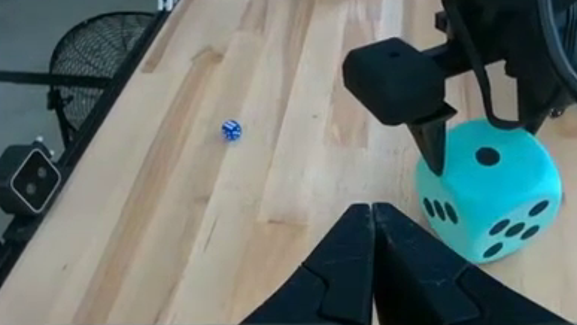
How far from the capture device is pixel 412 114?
0.26 m

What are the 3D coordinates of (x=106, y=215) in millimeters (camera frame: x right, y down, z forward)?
(-156, 45, 438)

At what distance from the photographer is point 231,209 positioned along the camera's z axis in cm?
42.9

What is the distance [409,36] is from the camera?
570 millimetres

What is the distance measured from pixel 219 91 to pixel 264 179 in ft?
0.45

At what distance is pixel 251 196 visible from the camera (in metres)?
0.44

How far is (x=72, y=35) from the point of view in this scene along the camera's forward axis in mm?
1198

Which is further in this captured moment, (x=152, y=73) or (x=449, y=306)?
(x=152, y=73)

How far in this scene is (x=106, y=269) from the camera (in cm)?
40.3

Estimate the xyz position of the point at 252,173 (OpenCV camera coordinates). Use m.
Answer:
(-0.032, 0.010, 0.454)

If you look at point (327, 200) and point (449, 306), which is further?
point (327, 200)

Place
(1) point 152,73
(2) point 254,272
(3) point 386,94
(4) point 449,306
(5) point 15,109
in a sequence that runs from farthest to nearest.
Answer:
1. (5) point 15,109
2. (1) point 152,73
3. (2) point 254,272
4. (3) point 386,94
5. (4) point 449,306

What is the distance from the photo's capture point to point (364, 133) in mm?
473

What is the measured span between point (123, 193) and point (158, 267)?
0.09 metres

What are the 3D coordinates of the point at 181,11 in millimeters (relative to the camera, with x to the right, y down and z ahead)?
(-140, -199, 648)

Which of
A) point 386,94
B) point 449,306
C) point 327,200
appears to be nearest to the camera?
point 449,306

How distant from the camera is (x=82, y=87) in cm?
137.1

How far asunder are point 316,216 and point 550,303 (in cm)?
19.2

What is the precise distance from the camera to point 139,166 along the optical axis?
47.3 centimetres

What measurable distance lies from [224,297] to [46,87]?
1.80 meters

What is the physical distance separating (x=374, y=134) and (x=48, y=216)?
0.991 feet

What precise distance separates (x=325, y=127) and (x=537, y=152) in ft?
0.68
